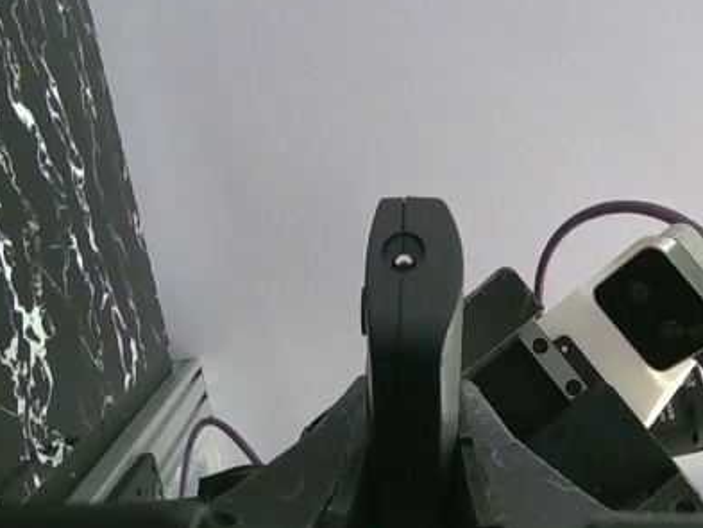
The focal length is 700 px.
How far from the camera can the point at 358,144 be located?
76.8cm

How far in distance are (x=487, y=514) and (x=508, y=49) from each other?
72.5 centimetres

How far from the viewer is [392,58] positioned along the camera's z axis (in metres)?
0.746

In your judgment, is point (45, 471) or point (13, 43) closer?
point (45, 471)

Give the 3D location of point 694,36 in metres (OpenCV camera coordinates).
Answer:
(0.367, -0.243, 0.721)

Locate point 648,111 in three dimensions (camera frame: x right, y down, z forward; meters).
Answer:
(0.325, -0.167, 0.742)

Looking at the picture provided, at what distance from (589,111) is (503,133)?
9.6 cm

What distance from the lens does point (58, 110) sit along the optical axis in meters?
0.579

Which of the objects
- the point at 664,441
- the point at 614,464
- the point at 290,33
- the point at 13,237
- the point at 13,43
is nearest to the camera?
the point at 614,464

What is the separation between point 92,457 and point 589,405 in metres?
0.419

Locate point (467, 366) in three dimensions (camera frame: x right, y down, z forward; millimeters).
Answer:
(41, 35, 239)

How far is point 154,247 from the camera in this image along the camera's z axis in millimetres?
803

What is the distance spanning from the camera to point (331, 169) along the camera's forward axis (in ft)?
2.543

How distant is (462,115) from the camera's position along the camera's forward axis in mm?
755

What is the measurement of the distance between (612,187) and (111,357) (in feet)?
1.785

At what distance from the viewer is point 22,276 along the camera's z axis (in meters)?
0.484

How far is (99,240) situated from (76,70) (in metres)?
0.147

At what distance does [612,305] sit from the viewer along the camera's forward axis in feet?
0.854

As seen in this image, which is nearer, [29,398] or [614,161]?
[29,398]

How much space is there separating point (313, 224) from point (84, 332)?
298 mm

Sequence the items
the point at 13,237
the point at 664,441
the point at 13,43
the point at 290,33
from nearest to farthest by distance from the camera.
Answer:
the point at 664,441 < the point at 13,237 < the point at 13,43 < the point at 290,33

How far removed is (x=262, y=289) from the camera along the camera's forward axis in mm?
809

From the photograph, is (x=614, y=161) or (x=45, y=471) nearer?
(x=45, y=471)
